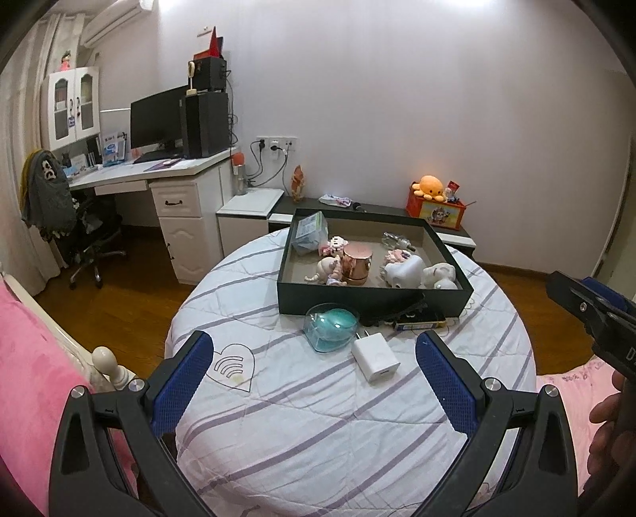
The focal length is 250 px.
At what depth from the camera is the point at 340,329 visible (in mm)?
283

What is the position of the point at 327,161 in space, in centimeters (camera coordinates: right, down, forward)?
(9.3, -61.6, 141.3)

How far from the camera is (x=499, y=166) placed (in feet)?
3.996

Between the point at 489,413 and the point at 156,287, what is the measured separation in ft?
5.526

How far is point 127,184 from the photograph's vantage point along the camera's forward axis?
3.348 ft

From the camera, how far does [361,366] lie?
10.30 inches

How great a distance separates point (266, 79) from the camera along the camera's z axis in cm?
114.4

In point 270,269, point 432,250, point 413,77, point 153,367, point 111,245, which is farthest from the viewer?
point 111,245

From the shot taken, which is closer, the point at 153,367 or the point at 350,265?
the point at 350,265

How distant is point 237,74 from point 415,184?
1.287 m

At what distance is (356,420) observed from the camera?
0.208 m

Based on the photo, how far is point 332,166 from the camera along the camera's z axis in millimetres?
1429

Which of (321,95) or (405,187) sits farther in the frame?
(405,187)

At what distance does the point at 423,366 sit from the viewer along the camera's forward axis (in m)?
0.097

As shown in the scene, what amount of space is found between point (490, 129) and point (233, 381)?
181.1 cm

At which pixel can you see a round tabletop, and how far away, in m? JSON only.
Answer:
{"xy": [318, 430], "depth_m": 0.198}

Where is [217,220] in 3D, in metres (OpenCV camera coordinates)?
(-0.531, -0.234, 1.288)

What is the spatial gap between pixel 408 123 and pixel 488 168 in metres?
0.649
